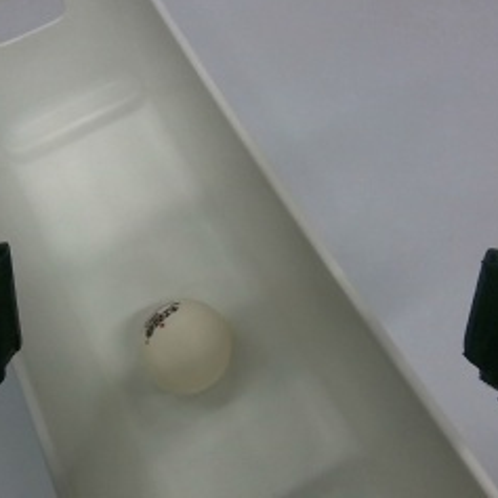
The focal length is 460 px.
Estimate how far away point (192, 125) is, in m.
0.218
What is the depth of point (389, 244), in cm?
22.9
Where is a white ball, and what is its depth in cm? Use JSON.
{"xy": [188, 345], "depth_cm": 18.4}
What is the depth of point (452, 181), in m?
0.238
